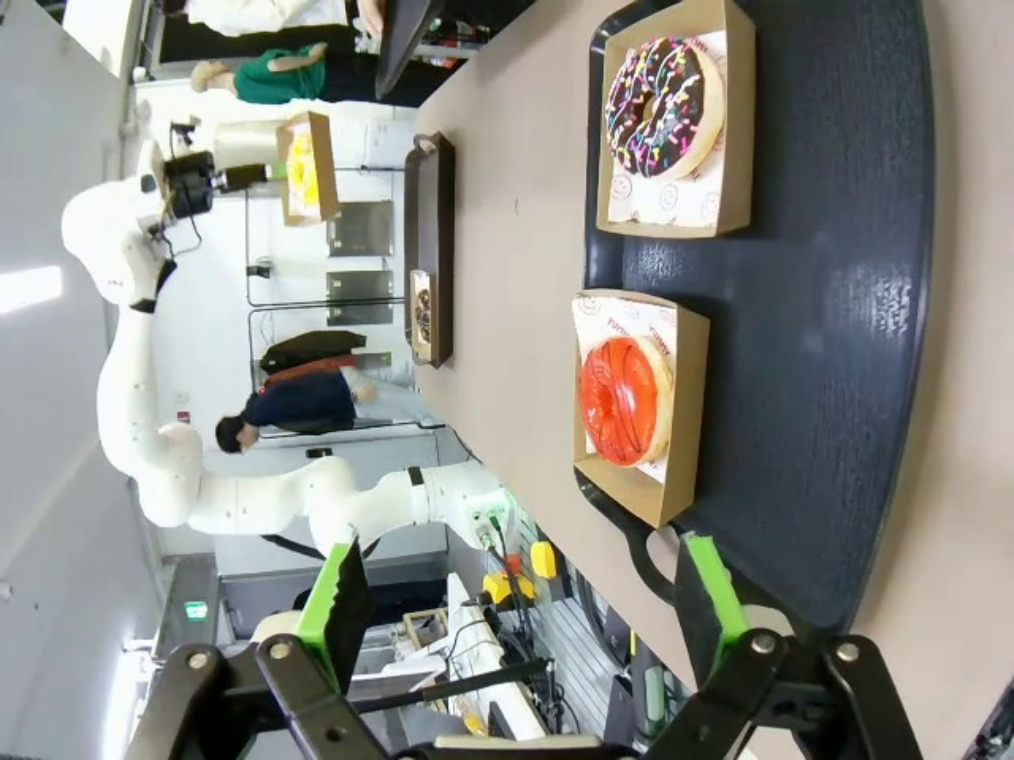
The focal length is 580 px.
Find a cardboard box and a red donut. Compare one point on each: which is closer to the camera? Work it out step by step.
Cardboard box: at (642, 32), depth ≈ 32.1 cm
Red donut: at (625, 372), depth ≈ 38.2 cm
Comparison: 32.1 < 38.2
Closer: cardboard box
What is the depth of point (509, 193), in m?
0.651
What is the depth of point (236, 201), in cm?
354.9
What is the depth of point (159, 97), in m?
3.106
